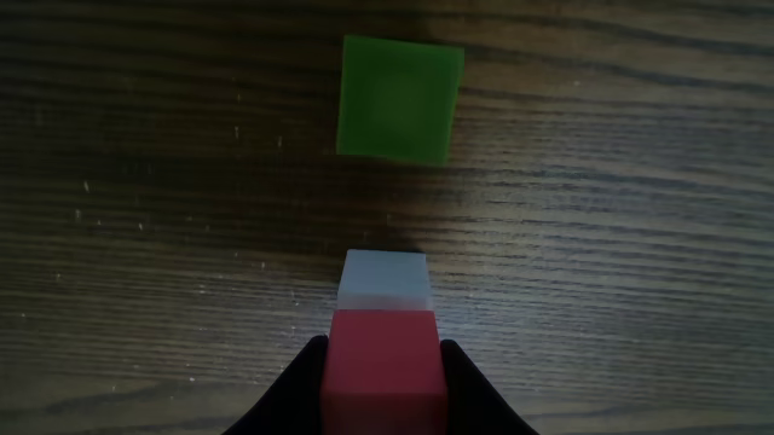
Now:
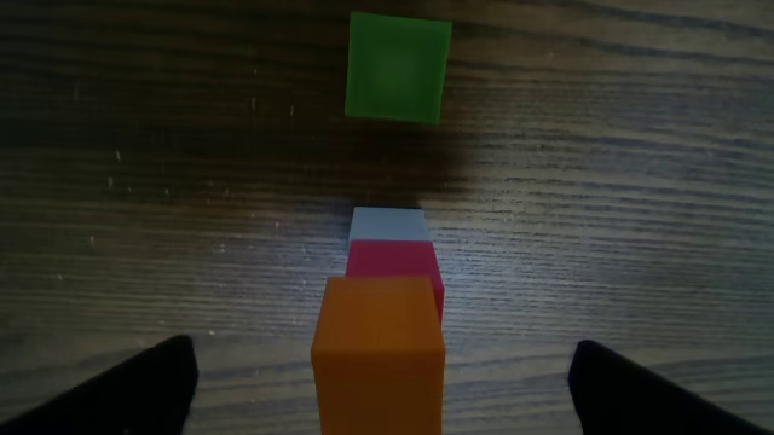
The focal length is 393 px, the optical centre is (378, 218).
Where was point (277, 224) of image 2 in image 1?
[263, 264]
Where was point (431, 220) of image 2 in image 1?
[435, 264]
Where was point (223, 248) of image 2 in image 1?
[202, 289]
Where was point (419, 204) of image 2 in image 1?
[420, 247]
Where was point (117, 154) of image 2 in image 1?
[86, 184]
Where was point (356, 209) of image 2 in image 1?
[350, 251]
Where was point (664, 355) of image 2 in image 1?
[698, 418]
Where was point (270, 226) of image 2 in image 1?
[255, 267]
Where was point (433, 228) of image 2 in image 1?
[438, 274]
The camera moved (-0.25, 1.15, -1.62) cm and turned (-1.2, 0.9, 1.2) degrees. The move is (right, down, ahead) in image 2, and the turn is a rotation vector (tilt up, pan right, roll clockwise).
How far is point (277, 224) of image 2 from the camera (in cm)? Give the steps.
In image 1: (263, 264)
Lens distortion: small
With the camera's turn undone = (263, 264) rotated by (1.2, -0.9, -1.2) degrees = (257, 258)
Shift in y = 258 - 224 = 34 px
Pixels from centre = 258 - 218 = 40 px
Depth = (focal length * move down - pixels from centre * move ahead) / shift = (393 * 1.15 - 40 * (-1.62)) / 34 = (451.95 - (-64.8)) / 34 = 516.75 / 34 = 15.2 cm
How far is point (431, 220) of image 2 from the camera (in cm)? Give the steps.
In image 1: (435, 264)
Lens distortion: small
With the camera's turn undone = (435, 264) rotated by (1.2, -0.9, -1.2) degrees = (429, 254)
Shift in y = 254 - 220 = 34 px
Pixels from centre = 254 - 218 = 36 px
Depth = (focal length * move down - pixels from centre * move ahead) / shift = (393 * 1.15 - 36 * (-1.62)) / 34 = (451.95 - (-58.32)) / 34 = 510.27 / 34 = 15.0 cm
